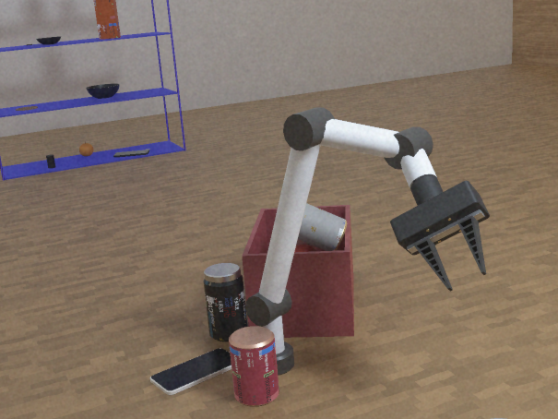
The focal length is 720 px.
**Work out how far the jar at (x=224, y=300) is from the camera's viewpoint.**
1.3 meters

**Given 0.6 meters, is the surface at (x=281, y=261) nearer the camera than that? Return a boolean.**
false

**Say how far the phone at (x=193, y=372) is from the can at (x=254, y=365).**
0.2 meters

**Find the depth of the can at (x=254, y=365).**
1.1 meters

**the surface at (x=257, y=246) further from lens than the phone at (x=193, y=372)
Return a boolean.**
true

